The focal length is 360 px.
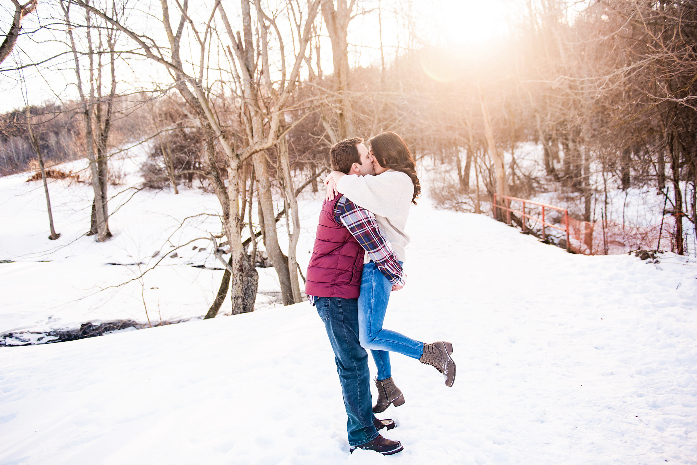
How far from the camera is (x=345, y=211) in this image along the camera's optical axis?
2.11 meters

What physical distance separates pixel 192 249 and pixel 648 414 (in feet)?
47.0

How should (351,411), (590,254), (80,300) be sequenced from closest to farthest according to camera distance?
(351,411)
(590,254)
(80,300)

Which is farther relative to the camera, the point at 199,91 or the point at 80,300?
the point at 80,300

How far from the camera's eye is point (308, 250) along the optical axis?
50.2ft

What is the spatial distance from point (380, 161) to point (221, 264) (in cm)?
1288

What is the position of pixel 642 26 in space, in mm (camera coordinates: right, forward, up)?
(6171, 7528, 4326)

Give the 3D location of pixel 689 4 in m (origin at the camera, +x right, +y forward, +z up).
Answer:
(6.29, 6.60, 4.20)

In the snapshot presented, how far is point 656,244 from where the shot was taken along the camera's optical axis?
825 centimetres

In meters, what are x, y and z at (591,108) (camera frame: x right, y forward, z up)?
(7.79, 11.47, 3.99)

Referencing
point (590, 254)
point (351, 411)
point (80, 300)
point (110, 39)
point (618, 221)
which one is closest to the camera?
point (351, 411)

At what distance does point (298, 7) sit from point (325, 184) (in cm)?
720

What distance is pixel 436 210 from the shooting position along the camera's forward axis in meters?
17.5

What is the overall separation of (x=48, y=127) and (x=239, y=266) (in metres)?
5.16

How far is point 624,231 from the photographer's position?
340 inches

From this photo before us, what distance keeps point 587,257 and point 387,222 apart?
5.70 metres

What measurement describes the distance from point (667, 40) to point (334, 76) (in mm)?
6919

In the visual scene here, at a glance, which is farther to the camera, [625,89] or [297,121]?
[625,89]

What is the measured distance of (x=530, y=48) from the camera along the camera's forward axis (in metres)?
19.1

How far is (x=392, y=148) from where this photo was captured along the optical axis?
2.31 metres

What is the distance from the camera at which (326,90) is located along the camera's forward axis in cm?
611

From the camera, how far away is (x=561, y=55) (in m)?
15.2

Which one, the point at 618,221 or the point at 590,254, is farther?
the point at 618,221
